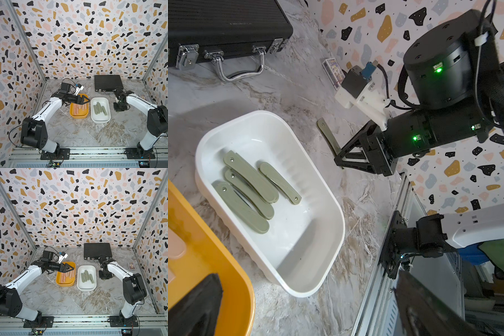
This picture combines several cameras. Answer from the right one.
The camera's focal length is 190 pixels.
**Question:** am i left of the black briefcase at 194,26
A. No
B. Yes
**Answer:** A.

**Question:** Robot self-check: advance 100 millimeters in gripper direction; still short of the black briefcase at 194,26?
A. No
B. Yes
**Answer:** B.

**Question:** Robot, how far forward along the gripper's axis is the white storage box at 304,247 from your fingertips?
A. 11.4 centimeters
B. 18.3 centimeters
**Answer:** B.

